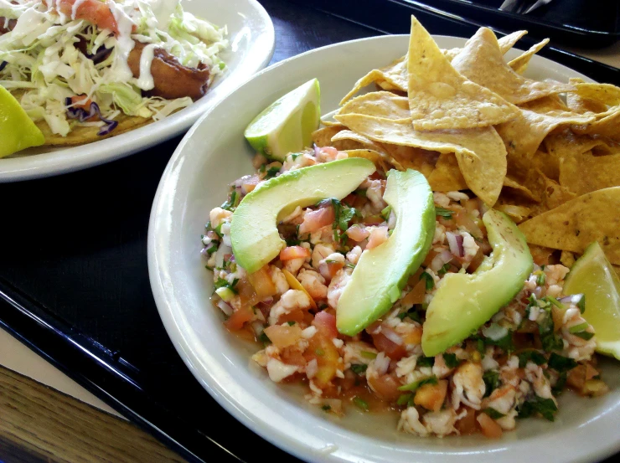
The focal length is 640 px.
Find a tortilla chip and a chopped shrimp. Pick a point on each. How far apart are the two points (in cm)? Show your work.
Tortilla chip: at (459, 142), depth ≈ 32.6 cm
Chopped shrimp: at (468, 385), depth ≈ 25.2 cm
Gap in the image plane ≈ 10.7 cm
Depth gap = 32.6 − 25.2 = 7.4 cm
Total distance = √(gap in the image plane² + depth gap²) = √(10.7² + 7.4²) = 13.0 cm
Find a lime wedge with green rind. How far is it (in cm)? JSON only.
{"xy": [286, 122], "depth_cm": 34.5}
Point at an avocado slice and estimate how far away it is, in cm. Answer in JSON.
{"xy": [390, 254], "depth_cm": 26.5}
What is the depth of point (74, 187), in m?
0.365
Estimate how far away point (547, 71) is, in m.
0.397
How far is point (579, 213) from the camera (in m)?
0.308
